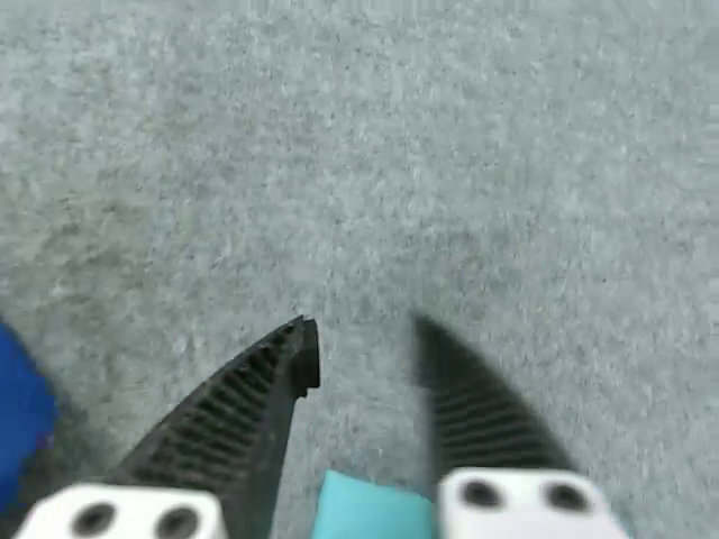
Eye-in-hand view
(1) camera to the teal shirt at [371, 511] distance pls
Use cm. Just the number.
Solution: 23
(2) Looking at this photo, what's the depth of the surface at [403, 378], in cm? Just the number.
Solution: 25
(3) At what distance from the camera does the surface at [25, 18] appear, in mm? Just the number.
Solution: 245
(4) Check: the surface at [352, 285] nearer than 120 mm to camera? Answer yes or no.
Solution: no
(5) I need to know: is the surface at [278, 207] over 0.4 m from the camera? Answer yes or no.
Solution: no
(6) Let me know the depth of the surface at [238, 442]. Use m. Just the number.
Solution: 0.09
